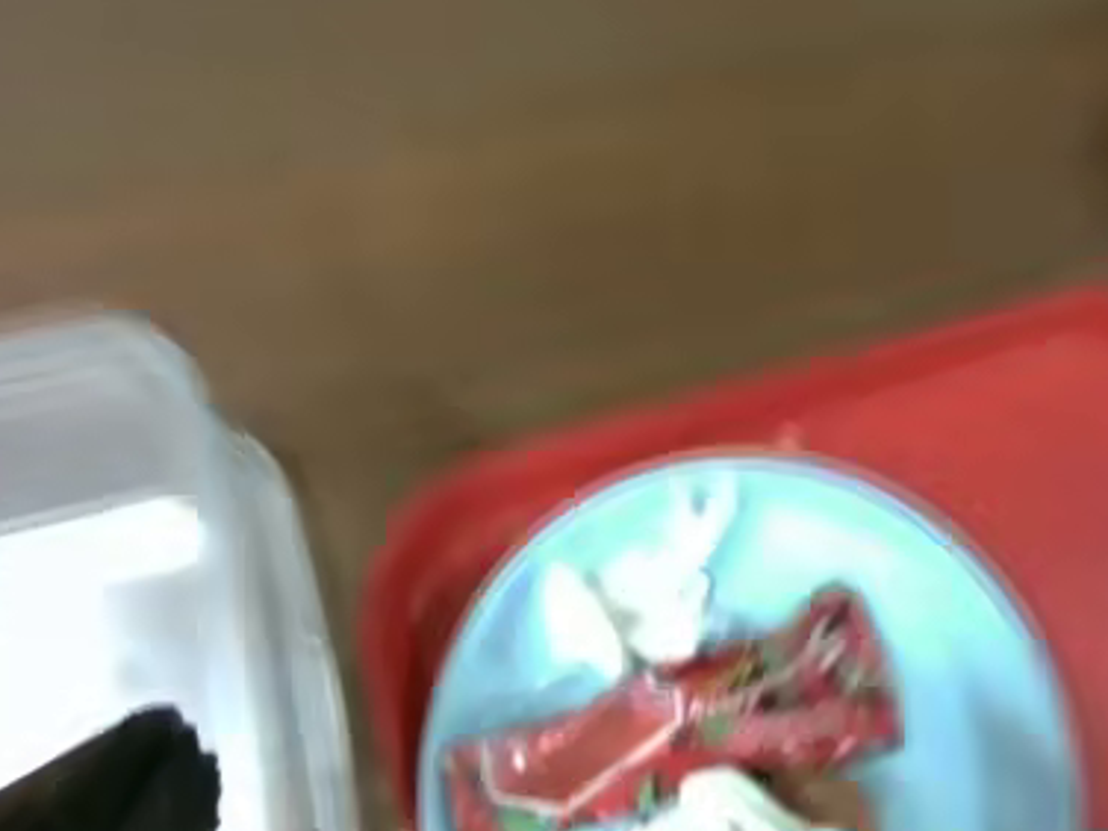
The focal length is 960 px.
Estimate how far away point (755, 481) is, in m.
0.301
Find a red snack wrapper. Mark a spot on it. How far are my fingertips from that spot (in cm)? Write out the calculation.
Where the fingertips would meet: at (661, 757), depth ~ 9.5 cm
Red snack wrapper: at (685, 735), depth ~ 27.5 cm
Ahead = object depth - fingertip depth = 27.5 - 9.5 = 18.0 cm
Right of the fingertips ~ 0.5 cm
Down from the fingertips ~ 5.7 cm
Straight-line distance = sqrt(ahead**2 + right**2 + down**2) = sqrt(18.0**2 + 0.5**2 + 5.7**2) = 18.9 cm
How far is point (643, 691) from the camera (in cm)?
27.7
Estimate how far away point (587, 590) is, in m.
0.297
